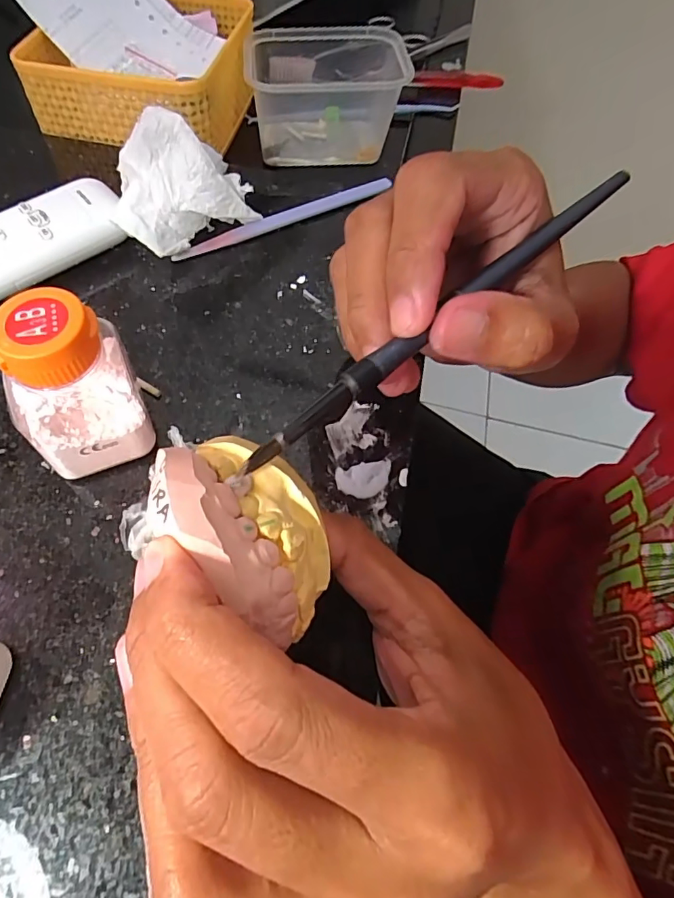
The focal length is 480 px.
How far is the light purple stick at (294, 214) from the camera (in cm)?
28.0
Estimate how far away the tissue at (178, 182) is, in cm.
25.5
